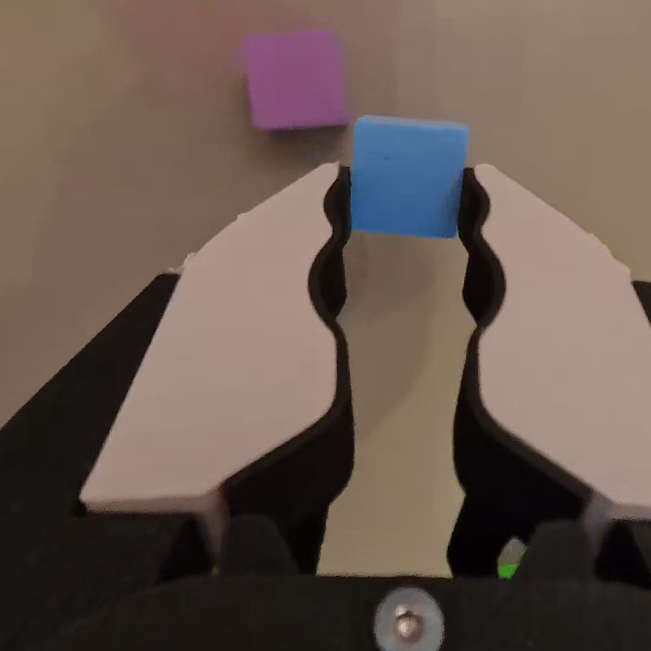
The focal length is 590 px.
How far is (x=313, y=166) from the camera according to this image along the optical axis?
18.3 cm

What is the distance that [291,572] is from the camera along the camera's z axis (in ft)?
0.207

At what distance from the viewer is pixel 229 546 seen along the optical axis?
64 millimetres

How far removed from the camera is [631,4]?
158mm

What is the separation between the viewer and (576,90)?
0.168 meters

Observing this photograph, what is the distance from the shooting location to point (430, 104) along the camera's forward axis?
17.4cm

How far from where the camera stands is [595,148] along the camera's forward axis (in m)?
0.172

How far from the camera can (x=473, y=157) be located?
0.177 metres

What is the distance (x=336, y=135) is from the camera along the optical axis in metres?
0.180
